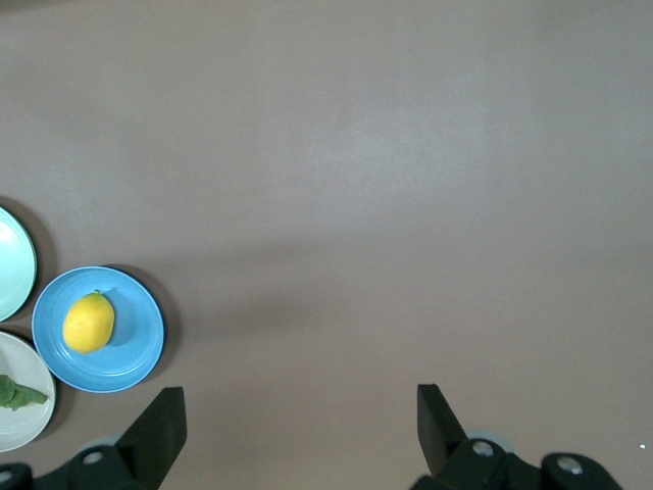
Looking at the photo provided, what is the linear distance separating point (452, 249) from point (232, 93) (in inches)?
15.81

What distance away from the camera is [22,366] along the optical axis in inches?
24.15

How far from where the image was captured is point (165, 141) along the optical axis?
22.91 inches

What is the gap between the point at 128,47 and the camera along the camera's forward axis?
22.28 inches

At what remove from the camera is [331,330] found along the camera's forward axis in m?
0.617

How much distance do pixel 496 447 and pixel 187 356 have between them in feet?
1.957

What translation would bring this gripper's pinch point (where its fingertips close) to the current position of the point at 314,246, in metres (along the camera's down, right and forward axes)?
(-0.060, -0.011, 0.437)

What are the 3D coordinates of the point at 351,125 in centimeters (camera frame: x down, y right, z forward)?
(-17.8, 3.3, 57.9)

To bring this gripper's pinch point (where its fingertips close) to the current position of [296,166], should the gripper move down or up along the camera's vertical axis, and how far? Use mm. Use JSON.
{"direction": "up", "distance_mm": 178}

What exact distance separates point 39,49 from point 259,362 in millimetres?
564

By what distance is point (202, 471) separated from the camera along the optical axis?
2.121 feet

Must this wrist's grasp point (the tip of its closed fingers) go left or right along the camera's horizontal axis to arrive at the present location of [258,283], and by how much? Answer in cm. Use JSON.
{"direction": "left", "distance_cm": 9.7}

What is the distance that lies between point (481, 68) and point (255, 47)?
328mm

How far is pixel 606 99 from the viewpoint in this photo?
57.4 centimetres

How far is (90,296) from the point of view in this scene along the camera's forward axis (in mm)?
574

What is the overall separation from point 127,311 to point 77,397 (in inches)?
6.87

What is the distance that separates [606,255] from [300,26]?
575 mm

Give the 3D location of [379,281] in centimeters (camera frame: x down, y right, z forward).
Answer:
(5.3, 7.7, 60.7)

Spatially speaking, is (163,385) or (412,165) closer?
(412,165)

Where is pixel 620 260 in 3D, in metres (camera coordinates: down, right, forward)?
(0.022, 0.451, 0.604)

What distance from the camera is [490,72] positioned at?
0.570 m

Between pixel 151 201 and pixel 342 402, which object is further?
pixel 342 402

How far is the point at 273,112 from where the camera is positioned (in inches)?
22.71

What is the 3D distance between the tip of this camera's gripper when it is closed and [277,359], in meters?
0.480
